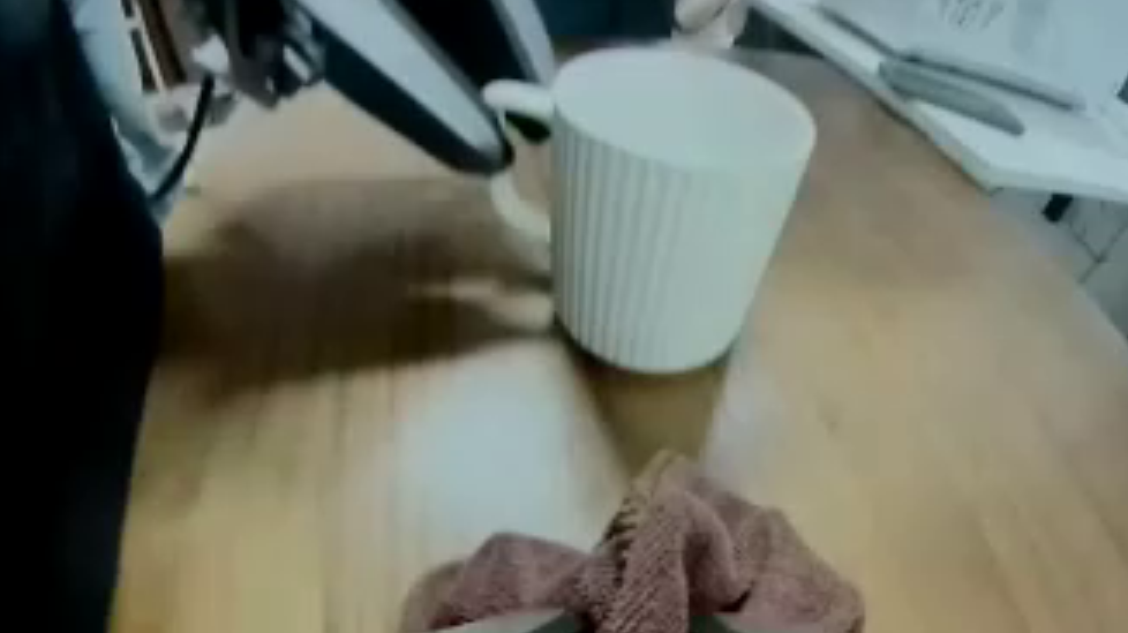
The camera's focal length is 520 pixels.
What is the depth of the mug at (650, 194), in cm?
20.1
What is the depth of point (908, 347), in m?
0.25
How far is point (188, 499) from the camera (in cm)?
15.2
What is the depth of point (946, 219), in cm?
34.7
